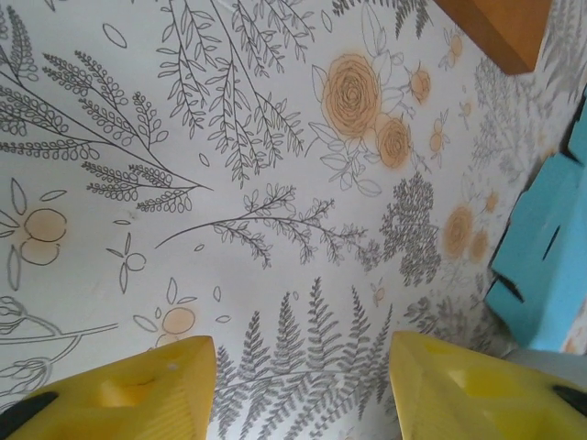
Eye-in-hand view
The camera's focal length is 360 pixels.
### Measure the sideways offset of the flat blue cardboard sheet at (541, 266) from the jaws. (Unit: inches)
9.1 right

### How far forward until the jaws are level with the flat blue cardboard sheet at (541, 266) (inches)?
8.5

